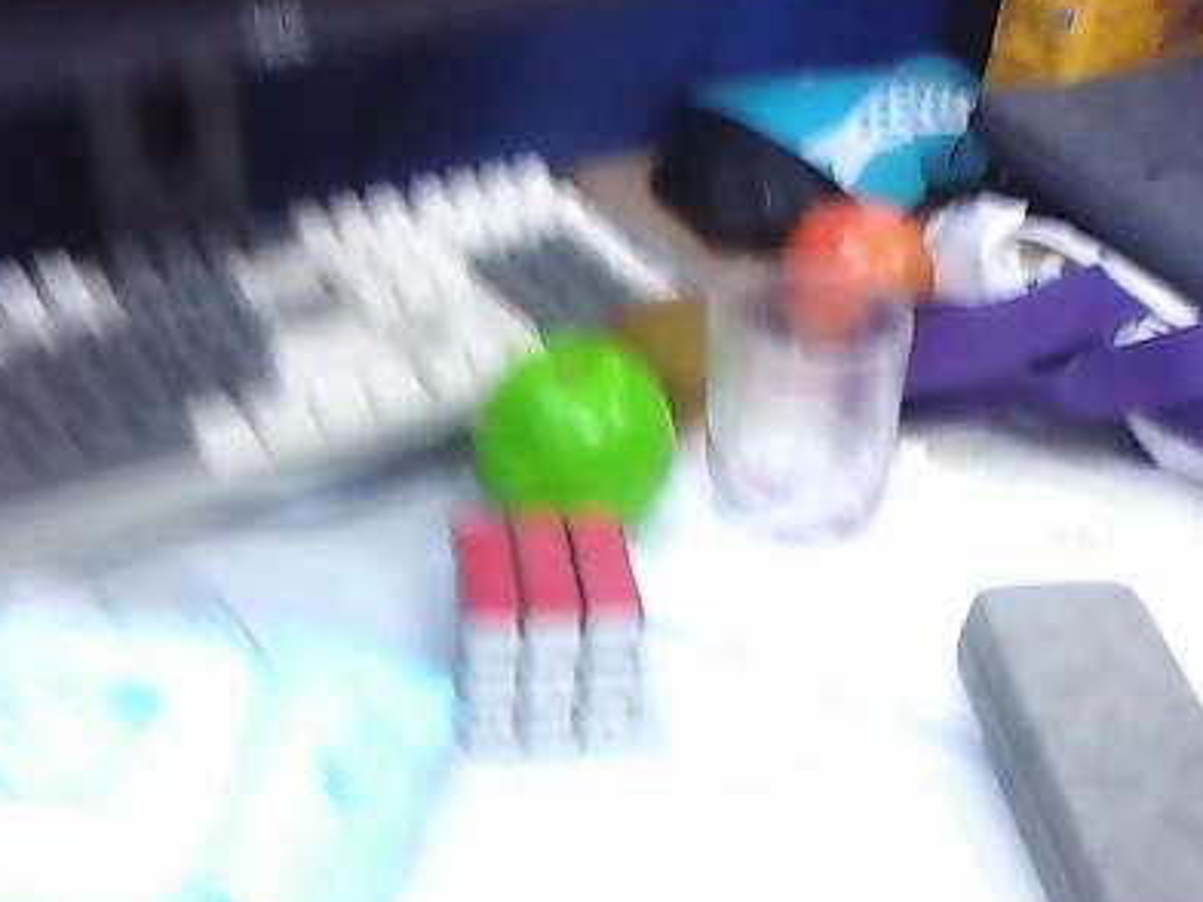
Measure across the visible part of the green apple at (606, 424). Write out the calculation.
Physical span ≈ 7.5 cm
Endpoints: (482, 412), (674, 432)
Span in pixels = √((674 − 482)² + (432 − 412)²) = 193 px
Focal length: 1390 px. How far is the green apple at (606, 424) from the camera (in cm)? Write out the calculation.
Distance = focal length × physical span / span in pixels = 1390 × 7.5 / 193 = 54.0 cm
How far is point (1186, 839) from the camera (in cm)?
41.0
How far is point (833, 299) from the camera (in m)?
0.55
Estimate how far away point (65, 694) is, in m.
0.40
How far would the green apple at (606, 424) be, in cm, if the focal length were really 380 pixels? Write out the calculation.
Distance = focal length × physical span / span in pixels = 380 × 7.5 / 193 = 14.8 cm
